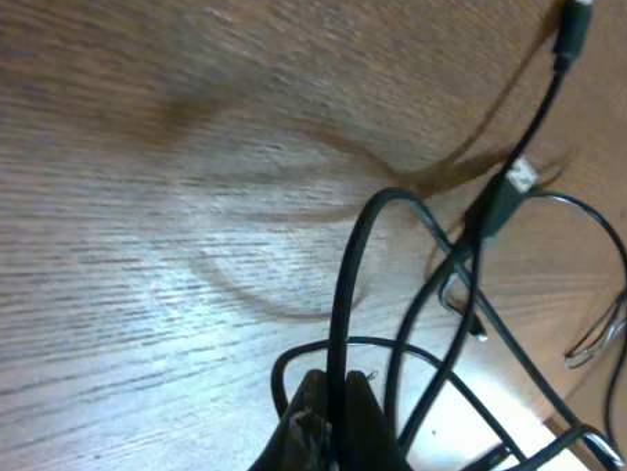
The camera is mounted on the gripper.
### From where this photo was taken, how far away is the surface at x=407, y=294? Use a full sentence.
The distance from the camera to the surface at x=407, y=294 is 19.2 cm.

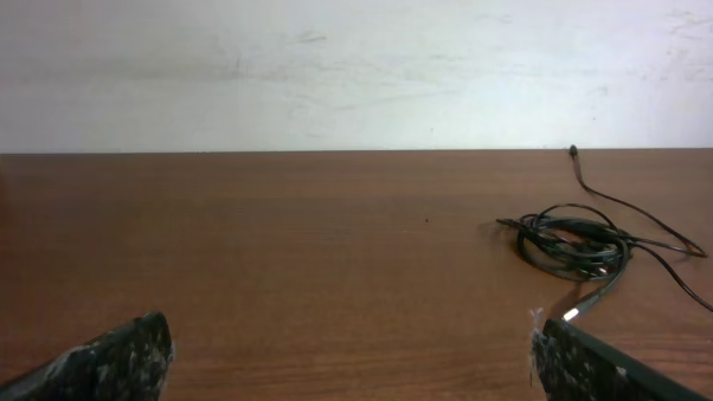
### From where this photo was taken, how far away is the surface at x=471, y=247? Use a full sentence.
The distance from the camera to the surface at x=471, y=247 is 40.2 cm.

